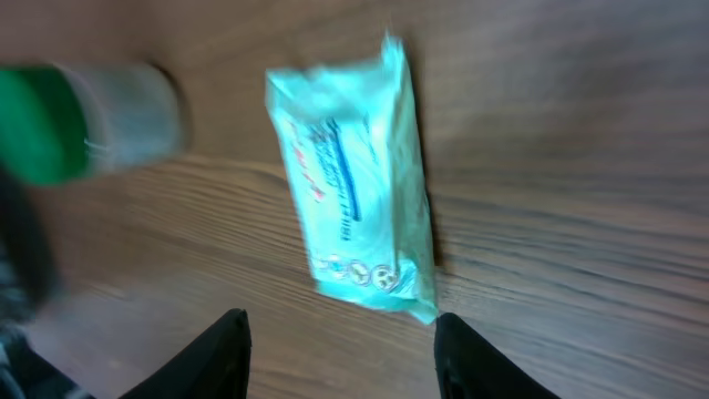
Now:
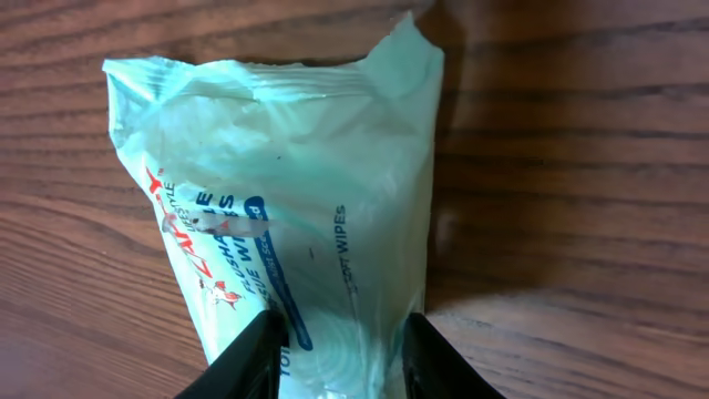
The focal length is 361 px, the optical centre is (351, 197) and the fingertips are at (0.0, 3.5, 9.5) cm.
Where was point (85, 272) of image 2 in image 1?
[251, 210]
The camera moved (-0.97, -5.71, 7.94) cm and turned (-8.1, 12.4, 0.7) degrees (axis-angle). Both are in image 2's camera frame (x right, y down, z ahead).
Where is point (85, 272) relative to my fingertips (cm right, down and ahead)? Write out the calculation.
Same point in image 1: (251, 210)
Lens distortion: small
Corrected for the turn = (251, 210) rotated by (8.1, -12.4, -0.7) degrees = (159, 159)
Parallax in y = 159 - 272 = -113 px
Pixels from centre = 159 - 197 = -38 px
Depth = (focal length * move down - pixels from centre * move ahead) / parallax = (361 * (-5.71) - (-38) * 7.94) / (-113) = (-2061.31 - (-301.72)) / (-113) = -1759.59 / (-113) = 15.6 cm
Right of the camera = (x - centre x) * depth / focal length = (85 - 351) * 15.6 / 361 = -11.5 cm
Down from the camera = (y - centre y) * depth / focal length = (272 - 197) * 15.6 / 361 = 3.2 cm
Offset = (right, down, depth) - fingertips = (-11.5, 3.2, 15.6) - (0.0, 3.5, 9.5) = (-11.5, -0.3, 6.1) cm
If I closed now, would that point be between the fingertips? no
